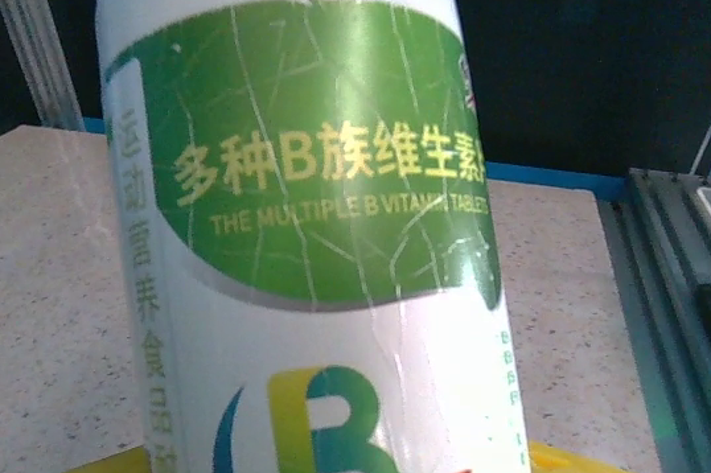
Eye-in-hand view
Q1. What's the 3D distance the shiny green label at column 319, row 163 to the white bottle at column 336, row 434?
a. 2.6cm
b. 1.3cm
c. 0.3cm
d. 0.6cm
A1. a

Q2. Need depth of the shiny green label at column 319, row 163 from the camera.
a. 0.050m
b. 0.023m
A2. a

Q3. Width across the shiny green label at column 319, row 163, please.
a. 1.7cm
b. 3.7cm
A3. b

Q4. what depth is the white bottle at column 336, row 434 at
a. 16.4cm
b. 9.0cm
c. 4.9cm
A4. c

